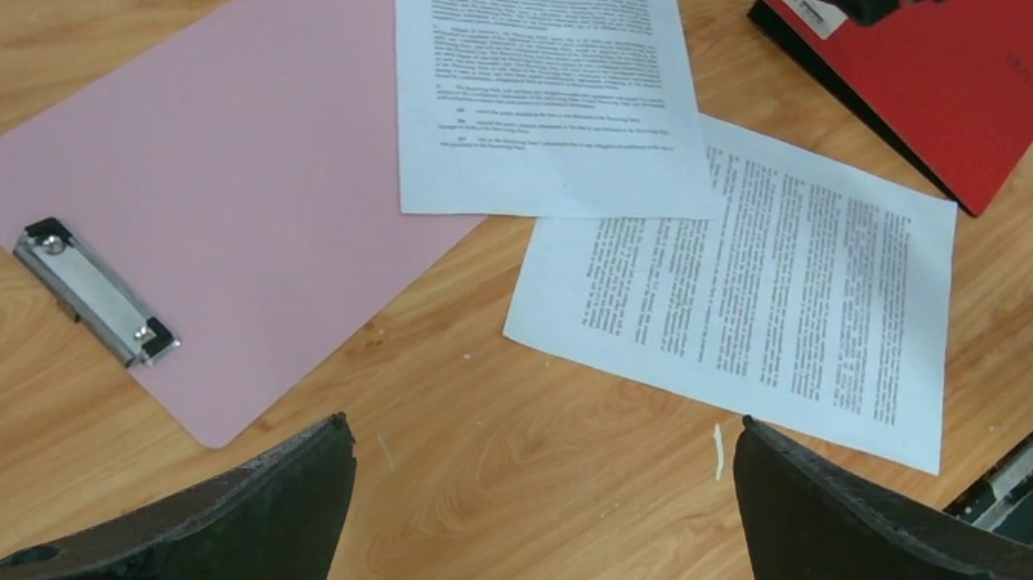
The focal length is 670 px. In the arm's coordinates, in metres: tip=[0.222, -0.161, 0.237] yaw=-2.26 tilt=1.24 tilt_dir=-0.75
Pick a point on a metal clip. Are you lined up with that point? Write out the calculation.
Metal clip: pixel (94, 290)
Spot straight below the gripper: (467, 523)
Gap right in the image ≈ -0.206 m
Gap up in the image ≈ 0.114 m
Image right, in the arm's axes = (cos(yaw), sin(yaw)) = (cos(-2.26), sin(-2.26)) = (-0.636, -0.772)
Image up, in the arm's axes = (-sin(yaw), cos(yaw)) = (0.772, -0.636)
Move = gap right × image right + gap up × image up = -0.206 × (-0.636, -0.772) + 0.114 × (0.772, -0.636) = (0.219, 0.087) m
New position = tip + move = (0.222, -0.161) + (0.219, 0.087) = (0.441, -0.074) m
Distance to move = √(0.219² + 0.087²) = 0.236 m
Lined up (within 0.02 m)? 0.236 ≥ 0.02, so no
